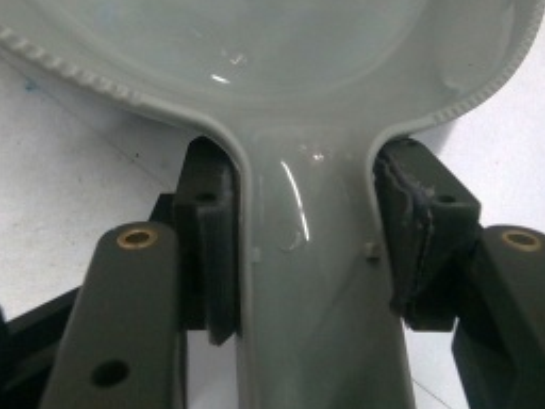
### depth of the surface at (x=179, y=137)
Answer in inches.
4.6

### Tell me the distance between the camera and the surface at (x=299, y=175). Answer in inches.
3.8

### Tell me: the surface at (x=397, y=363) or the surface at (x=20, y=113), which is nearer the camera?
surface at (x=397, y=363)

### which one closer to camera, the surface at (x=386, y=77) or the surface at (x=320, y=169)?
surface at (x=320, y=169)

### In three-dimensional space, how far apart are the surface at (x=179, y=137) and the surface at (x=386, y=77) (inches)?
2.3

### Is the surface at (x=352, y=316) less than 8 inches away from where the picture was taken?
yes

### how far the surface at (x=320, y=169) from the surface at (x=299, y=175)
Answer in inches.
0.2

